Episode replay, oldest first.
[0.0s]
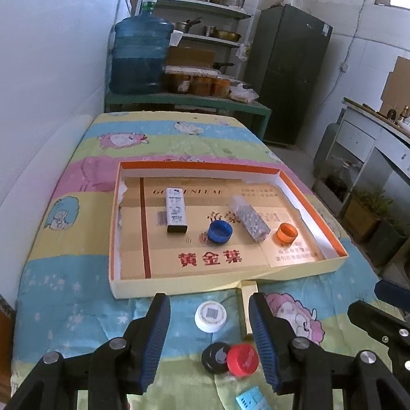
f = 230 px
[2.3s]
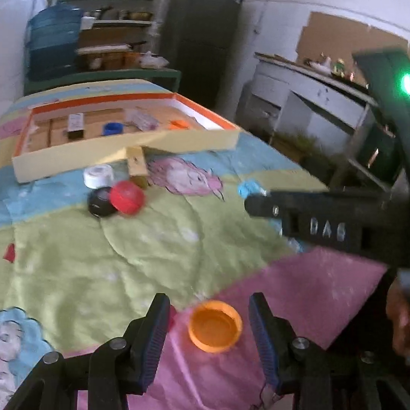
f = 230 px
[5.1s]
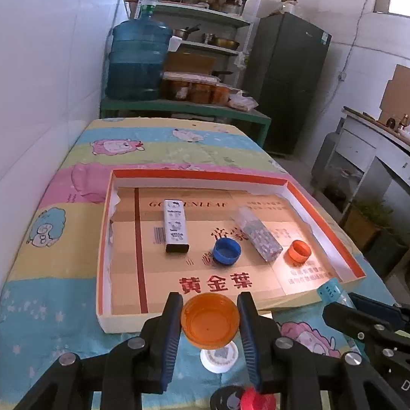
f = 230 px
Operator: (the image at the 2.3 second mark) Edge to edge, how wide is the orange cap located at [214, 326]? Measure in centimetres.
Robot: About 3.1 cm, judging by the image.
